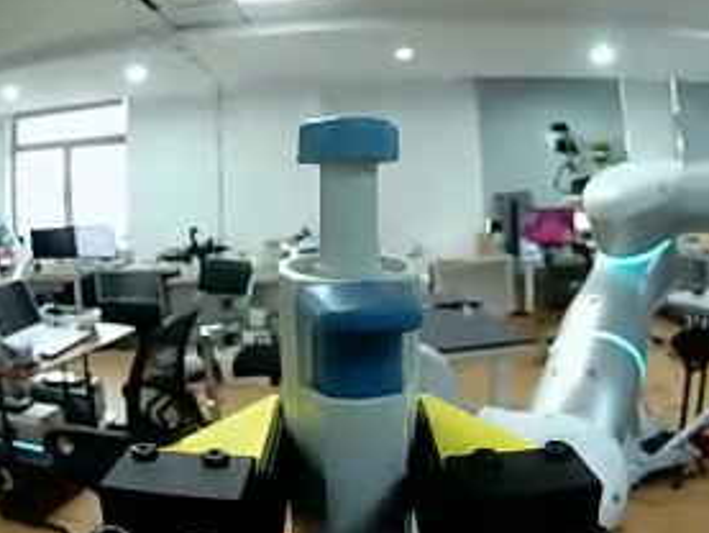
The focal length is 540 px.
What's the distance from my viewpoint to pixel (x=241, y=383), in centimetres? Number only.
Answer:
378.2
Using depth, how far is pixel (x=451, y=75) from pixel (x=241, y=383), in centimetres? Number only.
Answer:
355.2
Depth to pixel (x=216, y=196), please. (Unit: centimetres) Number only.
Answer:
515.9
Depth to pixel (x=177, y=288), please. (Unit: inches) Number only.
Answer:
174.4
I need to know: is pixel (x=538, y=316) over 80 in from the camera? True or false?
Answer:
true
